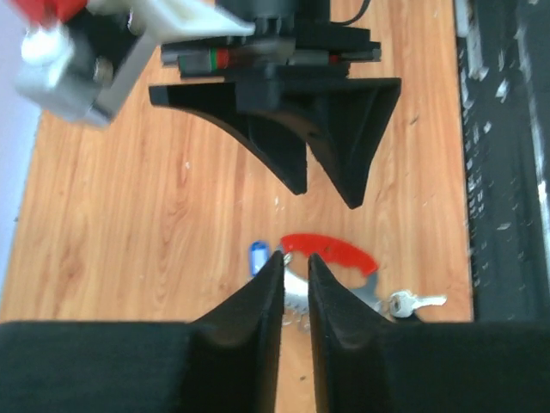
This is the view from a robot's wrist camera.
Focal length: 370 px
[request] Which direction in the picture, left or right, would the red grip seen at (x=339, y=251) travel if it were pushed directly away from the gripper? Answer in JSON.
[reply] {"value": "right"}
[request] Which direction in the picture, right or left, would the red grip travel if it were pushed directly toward the gripper? Answer in JSON.
[reply] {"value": "left"}
